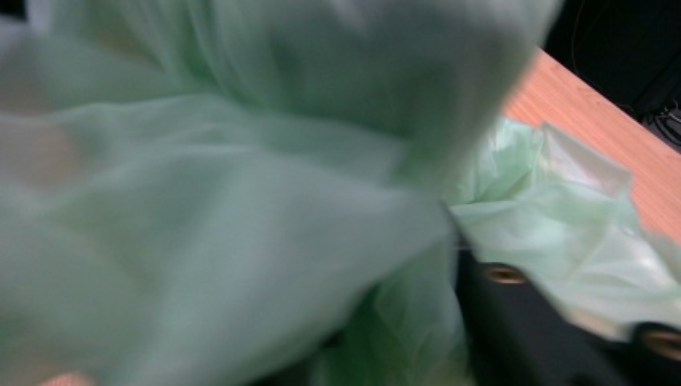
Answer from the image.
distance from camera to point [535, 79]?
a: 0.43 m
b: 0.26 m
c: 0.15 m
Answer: a
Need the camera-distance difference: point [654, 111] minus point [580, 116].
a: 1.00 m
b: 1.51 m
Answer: a
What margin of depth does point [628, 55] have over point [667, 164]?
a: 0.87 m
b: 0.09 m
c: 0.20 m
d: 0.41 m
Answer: a
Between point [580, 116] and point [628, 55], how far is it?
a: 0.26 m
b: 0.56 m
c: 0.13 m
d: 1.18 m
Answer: d
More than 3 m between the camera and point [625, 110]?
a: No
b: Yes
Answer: a
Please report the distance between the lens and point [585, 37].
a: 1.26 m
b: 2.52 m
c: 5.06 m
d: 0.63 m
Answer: a
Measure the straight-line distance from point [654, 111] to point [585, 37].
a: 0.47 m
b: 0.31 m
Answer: a
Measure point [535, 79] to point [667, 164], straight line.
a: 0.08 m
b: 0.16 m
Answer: b
